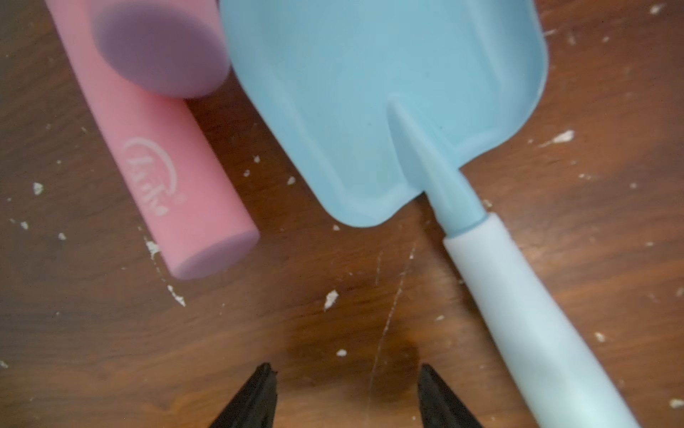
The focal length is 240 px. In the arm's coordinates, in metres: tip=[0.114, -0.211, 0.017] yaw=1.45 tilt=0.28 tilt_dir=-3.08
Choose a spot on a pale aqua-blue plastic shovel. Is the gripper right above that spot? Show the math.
Pale aqua-blue plastic shovel: pixel (388, 93)
Going straight down, the gripper lands at: (343, 356)
Offset right in the picture ≈ 0.015 m
Offset up in the picture ≈ 0.093 m
Picture right, in the arm's axes = (cos(yaw), sin(yaw)) = (cos(1.45), sin(1.45)) = (0.121, 0.993)
Picture up, in the arm's axes = (-sin(yaw), cos(yaw)) = (-0.993, 0.121)
Move = offset right · picture right + offset up · picture up = 0.015 · (0.121, 0.993) + 0.093 · (-0.993, 0.121) = (-0.091, 0.026) m
Goal = tip + move = (0.114, -0.211) + (-0.091, 0.026) = (0.023, -0.185) m
Distance to move = √((-0.091)² + 0.026²) = 0.095 m
Lined up (within 0.02 m)? 0.095 ≥ 0.02, so no
